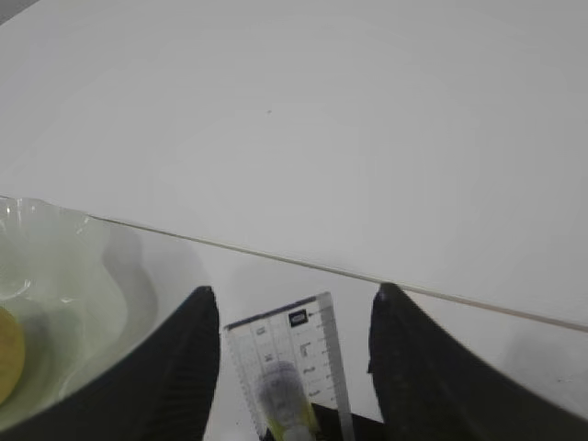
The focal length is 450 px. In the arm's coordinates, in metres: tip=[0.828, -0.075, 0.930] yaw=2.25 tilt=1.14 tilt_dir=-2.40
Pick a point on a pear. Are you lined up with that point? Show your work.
Pear: at (7, 353)
Going straight down, the gripper lands at: (297, 320)
Gap right in the image ~ -0.185 m
Gap up in the image ~ 0.051 m (measured in the arm's xy plane; from this camera angle, the point appears below the landing spot)
Image right, in the arm's axes = (cos(yaw), sin(yaw)) = (cos(2.25), sin(2.25)) = (-0.628, 0.778)
Image up, in the arm's axes = (-sin(yaw), cos(yaw)) = (-0.778, -0.628)
Move = gap right * image right + gap up * image up = -0.185 * (-0.628, 0.778) + 0.051 * (-0.778, -0.628) = (0.077, -0.176) m
Goal = tip + move = (0.828, -0.075) + (0.077, -0.176) = (0.905, -0.251) m
Length of the move = sqrt(0.077**2 + (-0.176)**2) = 0.192 m
Lined up (within 0.02 m)? 0.192 >= 0.02, so no
